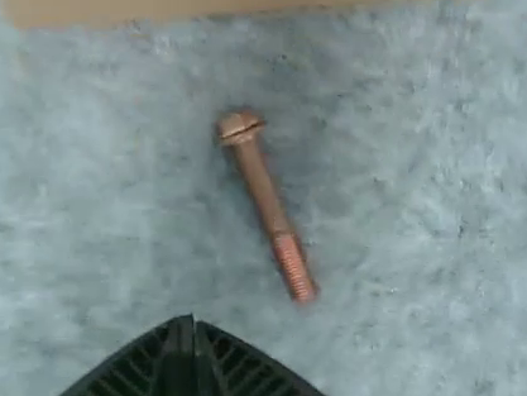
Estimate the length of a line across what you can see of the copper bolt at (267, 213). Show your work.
True size: about 7.5 cm
Opposite edges: (235, 111), (295, 300)
Size in the image = sqrt((295 - 235)^2 + (300 - 111)^2) = 198 px
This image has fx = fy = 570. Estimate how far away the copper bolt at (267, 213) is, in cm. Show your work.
Depth = focal length * true size / size in the image = 570 * 7.5 / 198 = 21.6 cm
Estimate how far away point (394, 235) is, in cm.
23.3
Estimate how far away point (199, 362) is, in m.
0.110
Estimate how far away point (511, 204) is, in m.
0.248
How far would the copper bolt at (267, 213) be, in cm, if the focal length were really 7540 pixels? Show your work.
Depth = focal length * true size / size in the image = 7540 * 7.5 / 198 = 285.6 cm
